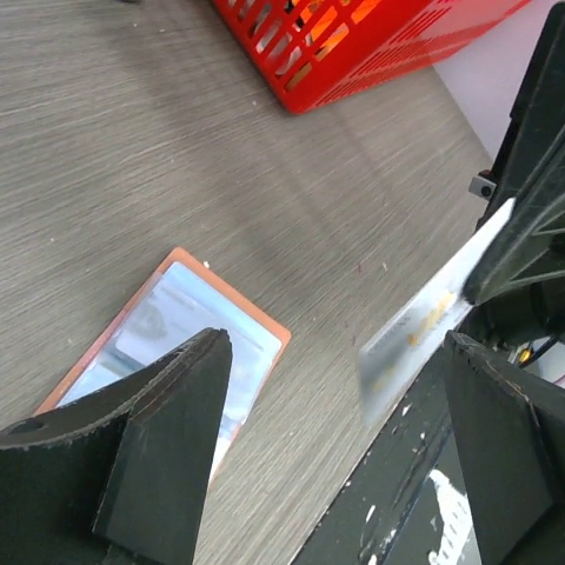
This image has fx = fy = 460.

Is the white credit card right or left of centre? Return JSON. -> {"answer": "right"}
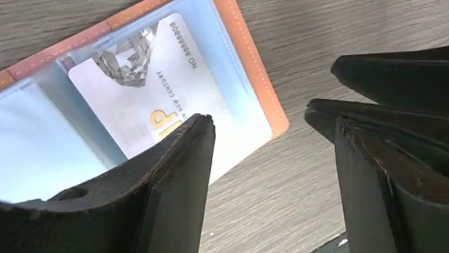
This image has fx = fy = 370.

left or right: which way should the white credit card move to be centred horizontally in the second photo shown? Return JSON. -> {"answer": "right"}
